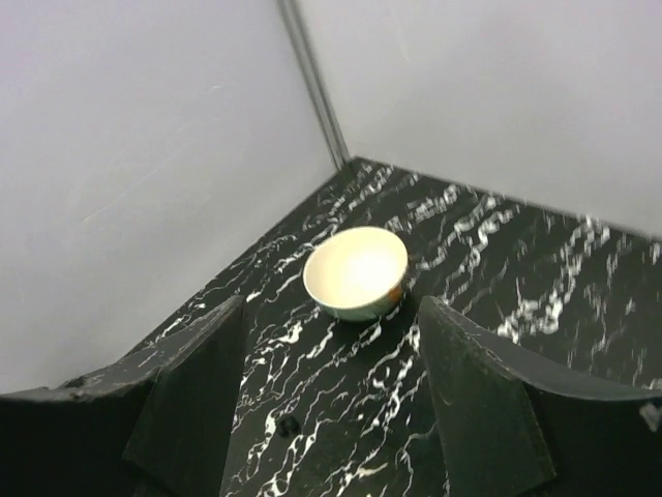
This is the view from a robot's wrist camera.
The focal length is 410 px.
(1) Give the depth of the surface at (477,295) relative to the camera. Say it as you would aloud.
Solution: Fifty-eight centimetres.
(2) Give the depth of the surface at (199,19) relative to the camera. Say it as you would aloud.
Solution: Sixty-four centimetres.
(3) What's the 3D distance the surface at (532,134) to the surface at (477,295)? Say it as you would aloud.
Solution: Twenty-five centimetres.
(4) Determine whether the surface at (543,200) is positioned farther from the camera than the surface at (599,25).
Solution: Yes.
(5) How far from the camera would you say the surface at (532,134) is? Say it as you would aloud.
Solution: Fifty-nine centimetres.
